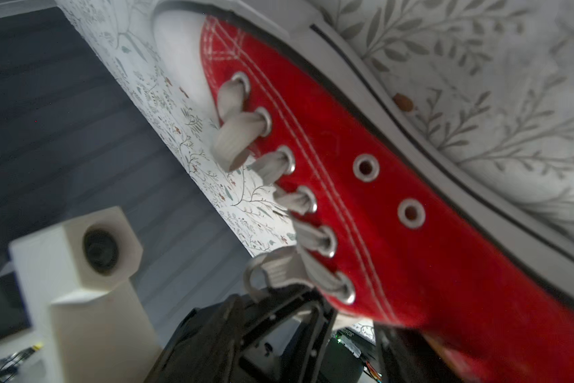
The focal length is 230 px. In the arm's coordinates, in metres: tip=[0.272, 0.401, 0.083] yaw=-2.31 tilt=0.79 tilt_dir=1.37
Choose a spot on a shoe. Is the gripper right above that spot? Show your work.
Shoe: at (299, 105)
Where the gripper would land: (393, 197)
Offset right in the image ≈ -0.033 m
Offset up in the image ≈ 0.062 m
Image right, in the arm's axes = (cos(yaw), sin(yaw)) = (cos(-2.31), sin(-2.31)) = (-0.674, -0.739)
Image up, in the arm's axes = (-sin(yaw), cos(yaw)) = (0.739, -0.674)
Move = offset right * image right + offset up * image up = -0.033 * (-0.674, -0.739) + 0.062 * (0.739, -0.674) = (0.068, -0.017) m
New position = tip + move = (0.272, 0.401) + (0.068, -0.017) = (0.340, 0.384) m
Distance to move = sqrt(0.068^2 + (-0.017)^2) = 0.070 m
Lined up (within 0.02 m)? 0.070 >= 0.02, so no
